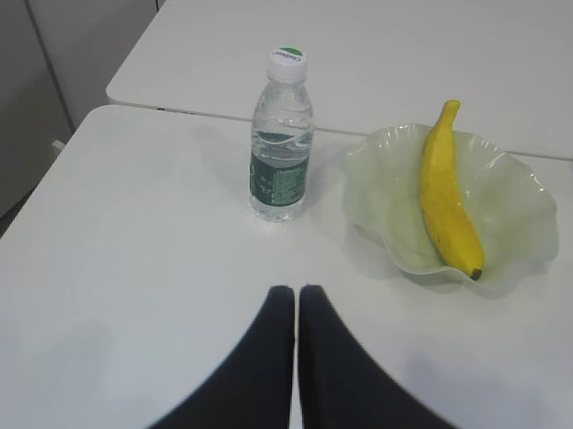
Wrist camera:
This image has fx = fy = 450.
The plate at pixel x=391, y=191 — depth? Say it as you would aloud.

Five hundred ten millimetres

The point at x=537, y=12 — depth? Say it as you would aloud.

Nine hundred two millimetres

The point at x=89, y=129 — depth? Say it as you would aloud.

Five hundred fifty-one millimetres

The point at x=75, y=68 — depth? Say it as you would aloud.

One thousand two hundred sixty-seven millimetres

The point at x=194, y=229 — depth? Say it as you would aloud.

Four hundred fifty-eight millimetres

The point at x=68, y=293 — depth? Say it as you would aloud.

Four hundred one millimetres

